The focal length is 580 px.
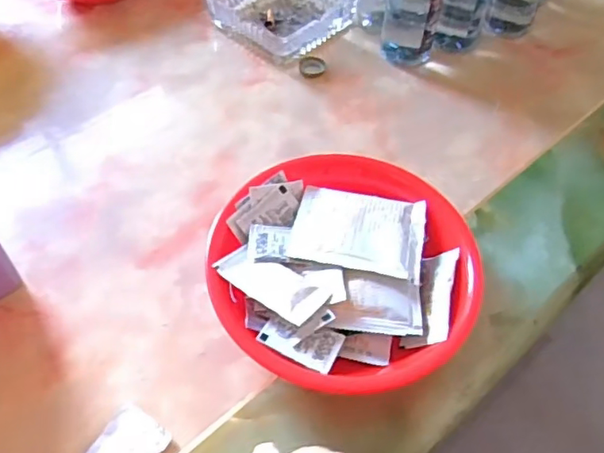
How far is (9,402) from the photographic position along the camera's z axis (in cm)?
38.4

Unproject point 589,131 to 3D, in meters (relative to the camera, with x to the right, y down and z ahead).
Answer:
(0.270, -0.090, 0.545)

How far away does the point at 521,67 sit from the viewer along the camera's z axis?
59.9cm

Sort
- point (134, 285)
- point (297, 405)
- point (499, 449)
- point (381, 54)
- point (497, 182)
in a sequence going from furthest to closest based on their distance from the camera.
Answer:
1. point (499, 449)
2. point (381, 54)
3. point (497, 182)
4. point (134, 285)
5. point (297, 405)

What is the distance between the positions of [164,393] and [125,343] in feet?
0.160

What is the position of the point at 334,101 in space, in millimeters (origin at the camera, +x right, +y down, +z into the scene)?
(32, -123, 564)

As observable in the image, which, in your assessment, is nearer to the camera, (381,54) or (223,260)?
(223,260)

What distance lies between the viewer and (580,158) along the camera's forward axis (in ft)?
1.731

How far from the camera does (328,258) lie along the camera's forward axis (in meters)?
0.418

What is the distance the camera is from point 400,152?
1.741 ft

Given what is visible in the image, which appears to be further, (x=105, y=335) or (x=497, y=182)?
(x=497, y=182)

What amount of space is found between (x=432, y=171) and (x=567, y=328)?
576mm

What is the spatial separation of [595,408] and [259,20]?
0.747 m

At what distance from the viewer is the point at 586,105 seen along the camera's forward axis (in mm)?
570

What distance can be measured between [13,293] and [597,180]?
49.2cm

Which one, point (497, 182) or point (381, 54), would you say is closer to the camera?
point (497, 182)

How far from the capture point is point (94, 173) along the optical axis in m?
0.494

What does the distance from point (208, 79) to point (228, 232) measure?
0.707 feet

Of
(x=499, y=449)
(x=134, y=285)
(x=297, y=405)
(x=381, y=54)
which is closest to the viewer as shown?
(x=297, y=405)

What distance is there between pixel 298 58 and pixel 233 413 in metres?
0.359

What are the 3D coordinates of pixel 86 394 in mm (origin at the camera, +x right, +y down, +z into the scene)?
(-145, 113, 390)

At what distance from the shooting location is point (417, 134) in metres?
0.541

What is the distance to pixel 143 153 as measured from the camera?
513 millimetres
